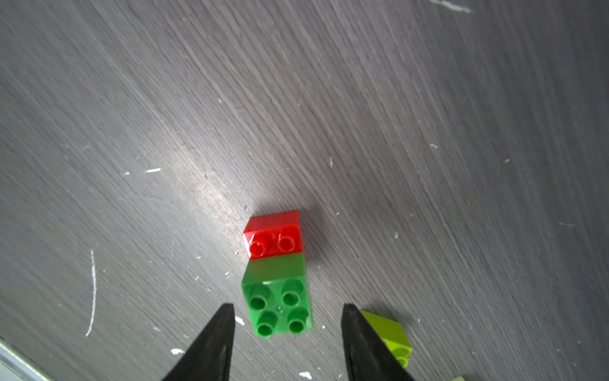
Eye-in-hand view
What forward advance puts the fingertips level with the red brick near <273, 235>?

31 millimetres.

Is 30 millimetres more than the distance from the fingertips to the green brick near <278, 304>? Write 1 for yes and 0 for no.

1

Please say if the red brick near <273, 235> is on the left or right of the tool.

Left.

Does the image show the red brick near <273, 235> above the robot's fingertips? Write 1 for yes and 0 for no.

1.

